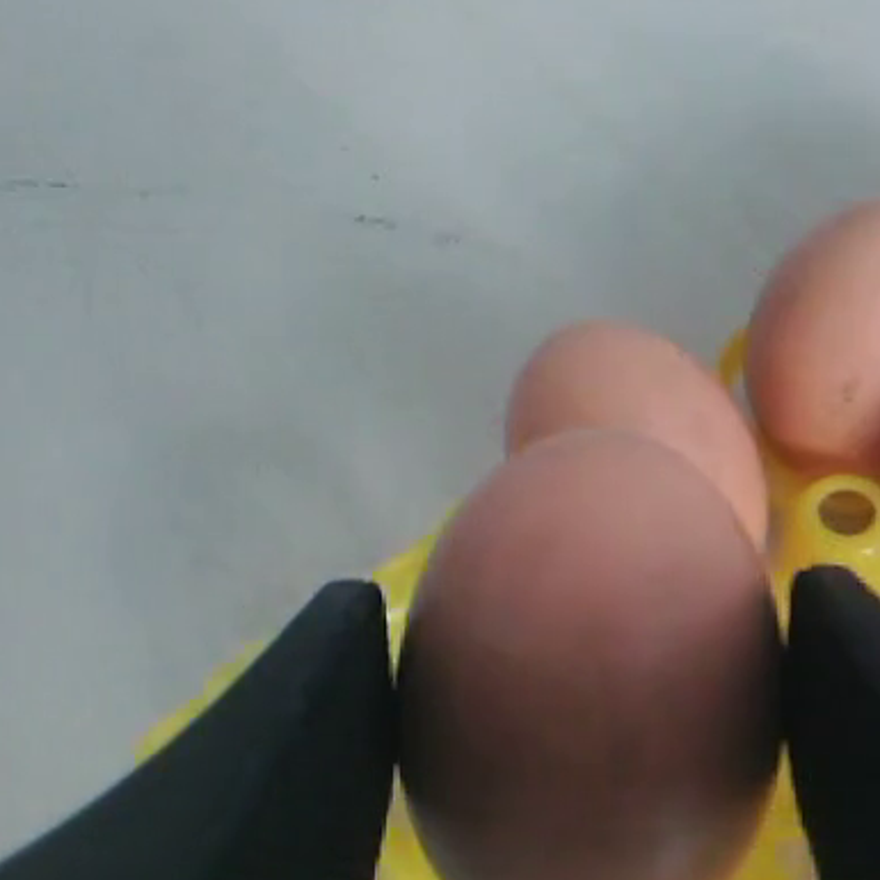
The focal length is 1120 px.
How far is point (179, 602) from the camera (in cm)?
26.4
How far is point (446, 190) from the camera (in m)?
0.33
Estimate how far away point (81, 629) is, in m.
0.27
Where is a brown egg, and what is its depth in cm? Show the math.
Location: (590, 650)
Edge pixels: (398, 683), (778, 683)
Apparent span = 778 - 398 = 380 px
Physical span ≈ 3.7 cm
Distance = focal length · physical span / apparent span = 1120 · 3.7 / 380 = 10.9 cm
